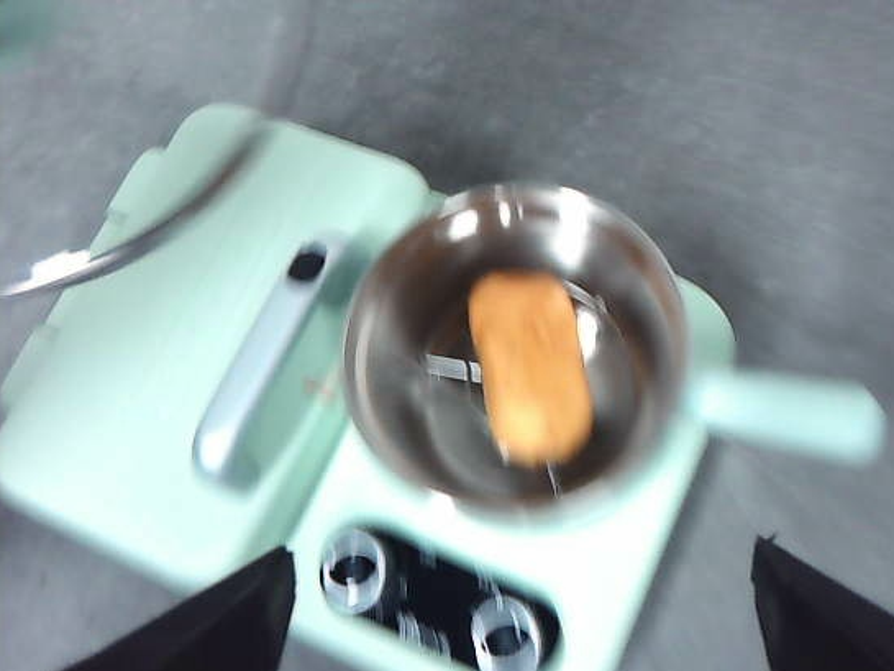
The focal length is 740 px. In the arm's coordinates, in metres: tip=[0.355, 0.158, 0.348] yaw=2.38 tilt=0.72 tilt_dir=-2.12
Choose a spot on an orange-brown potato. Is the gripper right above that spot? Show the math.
Orange-brown potato: pixel (522, 315)
Where the gripper would land: (613, 622)
Offset right in the image ≈ -0.031 m
Offset up in the image ≈ 0.125 m
Image right, in the arm's axes = (cos(yaw), sin(yaw)) = (cos(2.38), sin(2.38)) = (-0.724, 0.690)
Image up, in the arm's axes = (-sin(yaw), cos(yaw)) = (-0.690, -0.724)
Move = offset right · image right + offset up · image up = -0.031 · (-0.724, 0.690) + 0.125 · (-0.690, -0.724) = (-0.064, -0.112) m
Goal = tip + move = (0.355, 0.158) + (-0.064, -0.112) = (0.291, 0.046) m
Distance to move = √((-0.064)² + (-0.112)²) = 0.129 m
Lined up (within 0.02 m)? 0.129 ≥ 0.02, so no
